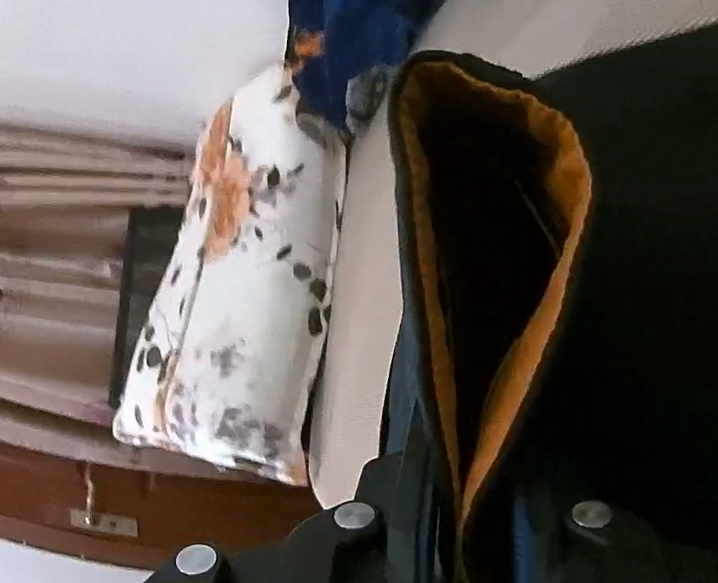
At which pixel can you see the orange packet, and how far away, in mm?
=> I don't see any orange packet in this image.
